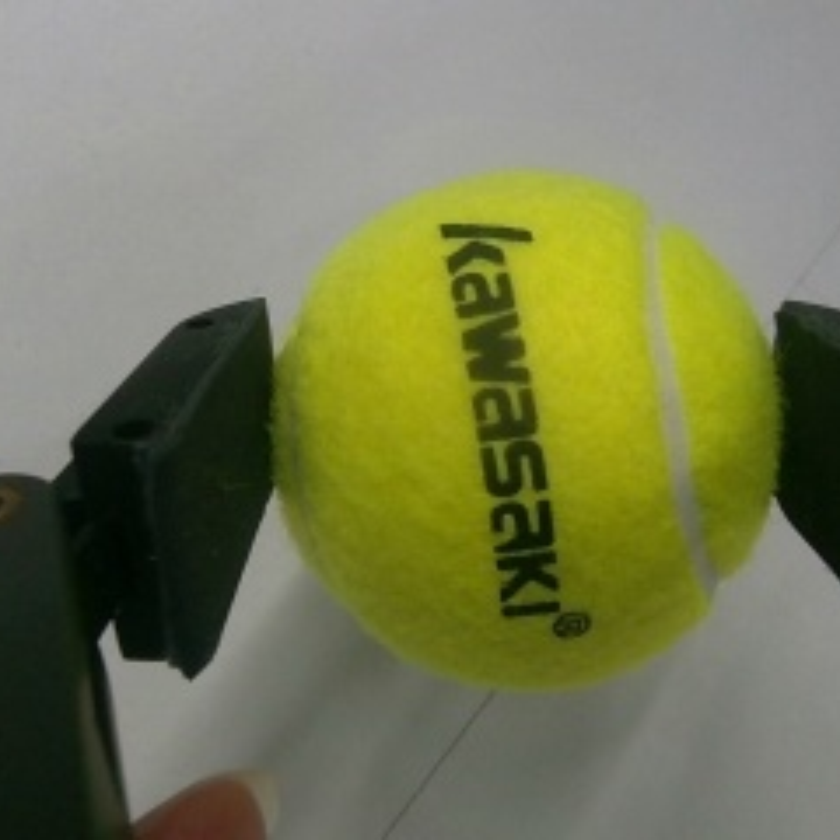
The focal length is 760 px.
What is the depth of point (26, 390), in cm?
15.1
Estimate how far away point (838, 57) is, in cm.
23.5
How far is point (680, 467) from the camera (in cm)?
7.1
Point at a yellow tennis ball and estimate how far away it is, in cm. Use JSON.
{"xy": [526, 428], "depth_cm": 6.8}
